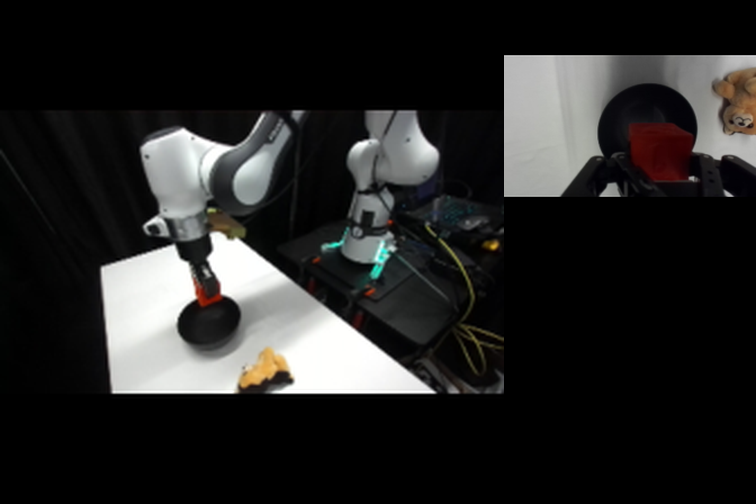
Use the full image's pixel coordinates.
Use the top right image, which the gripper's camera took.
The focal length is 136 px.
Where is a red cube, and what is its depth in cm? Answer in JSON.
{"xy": [659, 151], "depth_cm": 11.8}
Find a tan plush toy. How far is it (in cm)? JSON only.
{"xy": [739, 101], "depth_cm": 24.7}
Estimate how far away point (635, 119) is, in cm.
29.0
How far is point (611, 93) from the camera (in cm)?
28.0
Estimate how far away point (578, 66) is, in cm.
26.6
